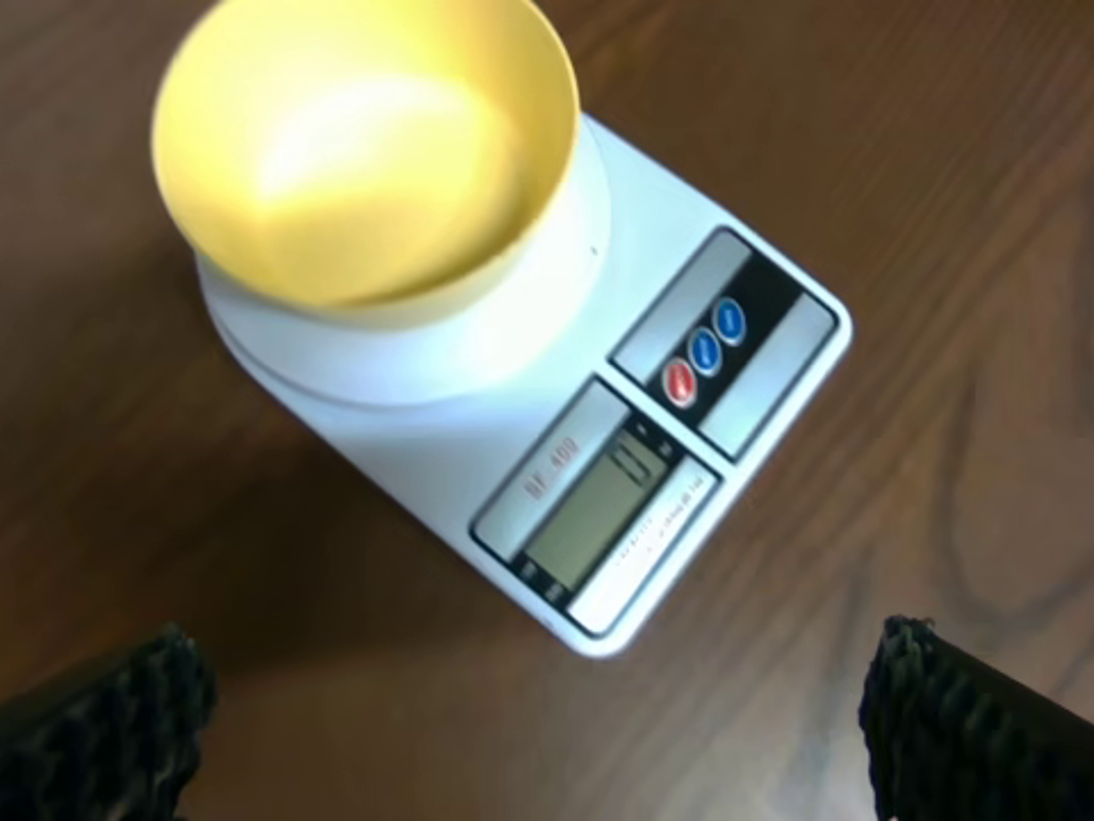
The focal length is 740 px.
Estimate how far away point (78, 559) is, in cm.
25.3
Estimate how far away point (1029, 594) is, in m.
0.248
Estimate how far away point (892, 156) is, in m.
0.296
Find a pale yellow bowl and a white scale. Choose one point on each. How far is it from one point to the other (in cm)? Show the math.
Pale yellow bowl: at (368, 117), depth ≈ 25.0 cm
White scale: at (566, 420), depth ≈ 24.4 cm
Difference in the image plane ≈ 12.3 cm
Depth difference = 25.0 - 24.4 = 0.6 cm
Total distance = sqrt(difference in the image plane^2 + depth difference^2) = sqrt(12.3^2 + 0.6^2) = 12.3 cm
